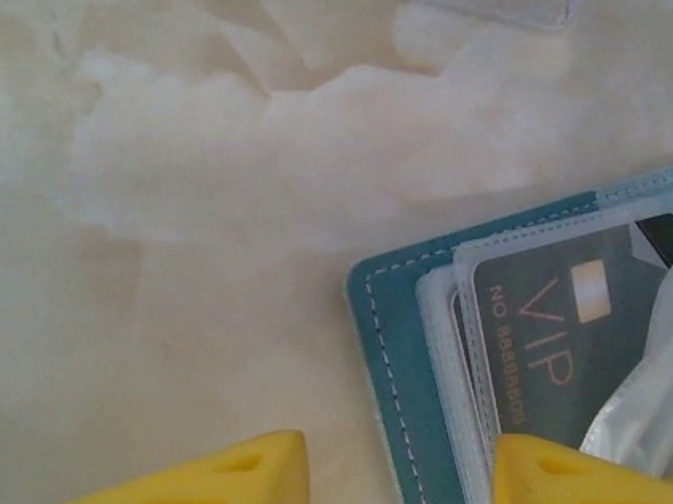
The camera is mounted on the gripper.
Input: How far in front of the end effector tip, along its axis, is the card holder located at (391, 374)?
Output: Something like 0.8 inches.
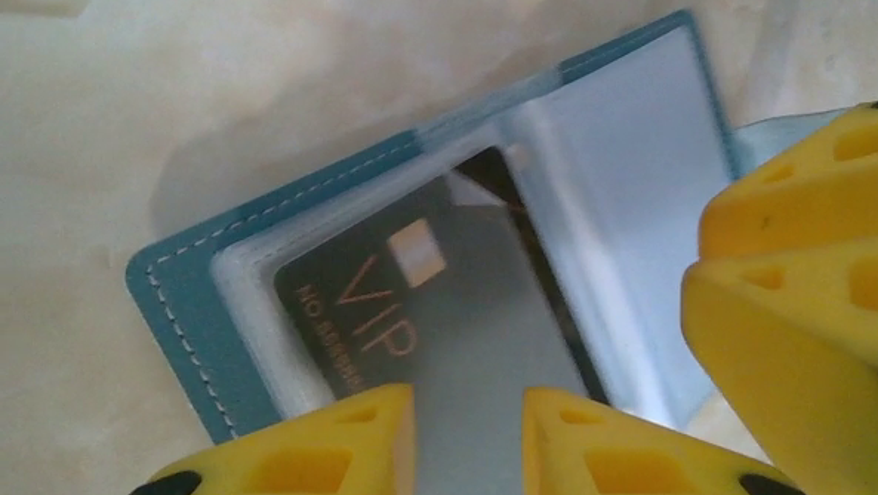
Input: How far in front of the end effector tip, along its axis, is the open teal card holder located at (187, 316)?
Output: Something like 0.3 inches.
